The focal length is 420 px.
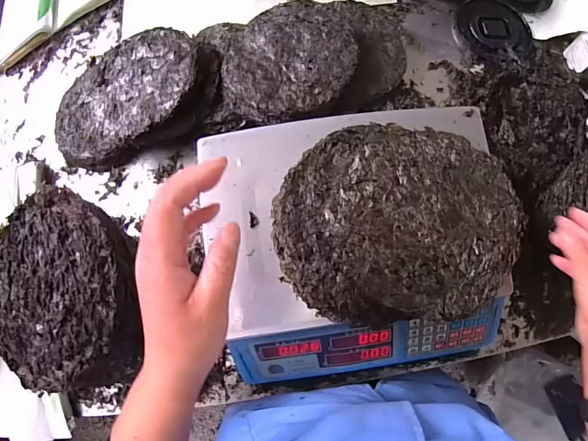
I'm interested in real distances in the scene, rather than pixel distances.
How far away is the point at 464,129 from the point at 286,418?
385 mm

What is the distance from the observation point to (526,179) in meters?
0.583

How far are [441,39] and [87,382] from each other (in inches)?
30.10

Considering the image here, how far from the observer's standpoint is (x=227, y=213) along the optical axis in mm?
456

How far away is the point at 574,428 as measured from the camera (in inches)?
11.86

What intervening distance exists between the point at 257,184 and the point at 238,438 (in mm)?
285

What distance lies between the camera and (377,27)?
0.636m

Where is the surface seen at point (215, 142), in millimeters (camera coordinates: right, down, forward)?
(-93, -89, 469)

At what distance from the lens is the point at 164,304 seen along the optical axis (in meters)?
0.225

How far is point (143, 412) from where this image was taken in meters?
0.239

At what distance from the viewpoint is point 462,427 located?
27.8 cm

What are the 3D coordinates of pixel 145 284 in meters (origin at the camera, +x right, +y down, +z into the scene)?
(-0.091, 0.035, 0.237)

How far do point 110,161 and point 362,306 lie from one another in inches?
19.44

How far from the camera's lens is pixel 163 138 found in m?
0.639

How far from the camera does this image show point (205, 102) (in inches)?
24.34

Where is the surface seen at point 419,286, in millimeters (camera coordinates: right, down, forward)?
(116, 61, 369)
